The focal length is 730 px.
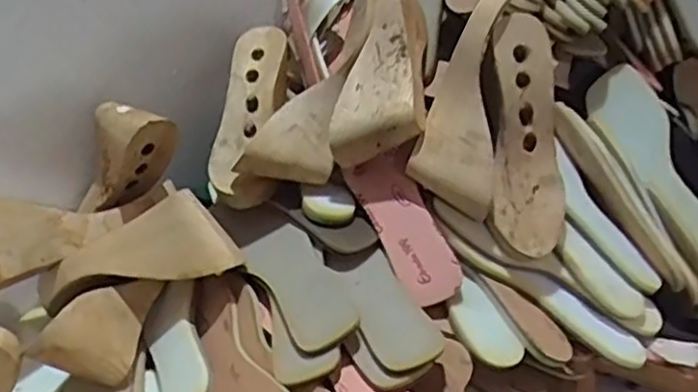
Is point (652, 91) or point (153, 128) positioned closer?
point (153, 128)

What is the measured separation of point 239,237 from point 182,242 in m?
0.063

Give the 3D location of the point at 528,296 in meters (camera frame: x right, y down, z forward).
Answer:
(0.169, 0.094, 0.690)

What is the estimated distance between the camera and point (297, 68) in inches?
32.50

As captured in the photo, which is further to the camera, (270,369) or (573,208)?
(573,208)

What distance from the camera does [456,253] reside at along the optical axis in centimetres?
69.8

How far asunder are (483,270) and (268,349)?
8.41 inches

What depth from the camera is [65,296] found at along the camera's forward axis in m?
0.700

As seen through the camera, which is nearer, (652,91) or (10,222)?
(10,222)

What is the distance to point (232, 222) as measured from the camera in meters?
0.714

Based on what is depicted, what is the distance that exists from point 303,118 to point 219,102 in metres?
0.135

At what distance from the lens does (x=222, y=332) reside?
667 millimetres

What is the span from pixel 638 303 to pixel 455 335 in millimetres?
180

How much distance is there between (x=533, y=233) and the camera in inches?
26.88

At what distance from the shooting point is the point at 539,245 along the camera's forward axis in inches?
26.30

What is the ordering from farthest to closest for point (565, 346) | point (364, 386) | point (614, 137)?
1. point (614, 137)
2. point (565, 346)
3. point (364, 386)

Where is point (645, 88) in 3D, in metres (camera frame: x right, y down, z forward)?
(0.333, -0.121, 0.818)

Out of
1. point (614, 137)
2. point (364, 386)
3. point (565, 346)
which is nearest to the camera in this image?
point (364, 386)

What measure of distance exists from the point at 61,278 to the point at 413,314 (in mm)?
333

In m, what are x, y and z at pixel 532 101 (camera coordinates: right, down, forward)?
(0.172, -0.088, 0.679)

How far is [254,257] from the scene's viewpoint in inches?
27.45

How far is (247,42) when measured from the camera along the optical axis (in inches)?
31.11

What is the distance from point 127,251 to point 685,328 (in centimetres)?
58.8
